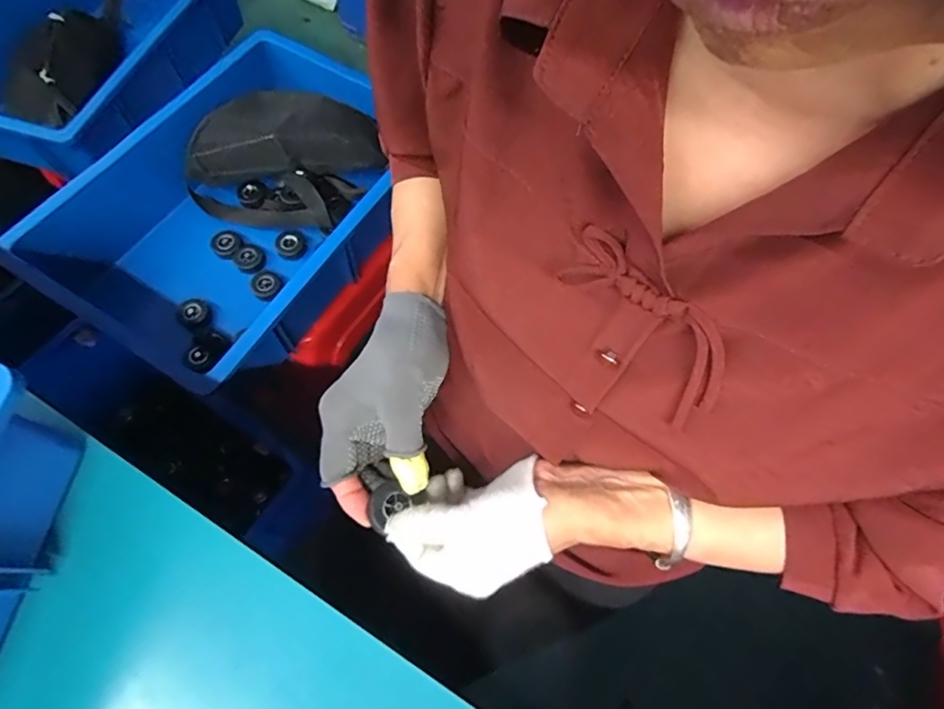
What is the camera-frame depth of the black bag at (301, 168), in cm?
66.9
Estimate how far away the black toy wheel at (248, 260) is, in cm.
66.2
